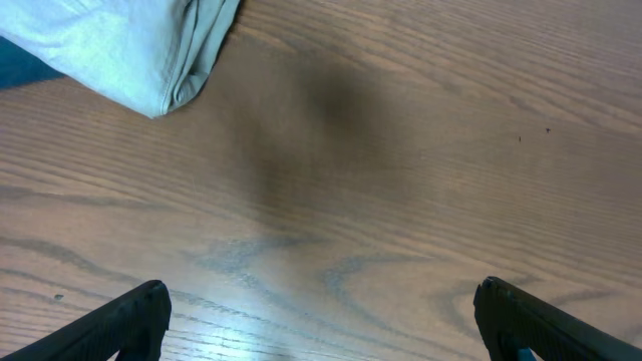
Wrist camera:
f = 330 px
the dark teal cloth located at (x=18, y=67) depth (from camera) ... 276 mm
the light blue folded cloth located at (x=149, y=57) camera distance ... 259 mm
